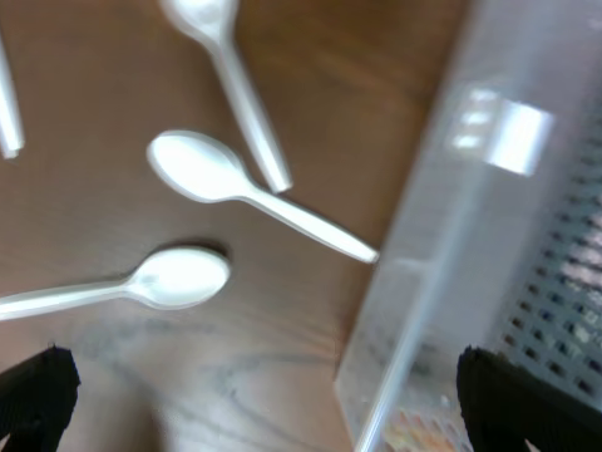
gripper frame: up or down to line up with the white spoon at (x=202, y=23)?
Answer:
up
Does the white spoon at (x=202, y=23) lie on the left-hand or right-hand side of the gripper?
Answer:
left
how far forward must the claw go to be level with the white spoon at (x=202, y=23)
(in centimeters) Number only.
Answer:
21
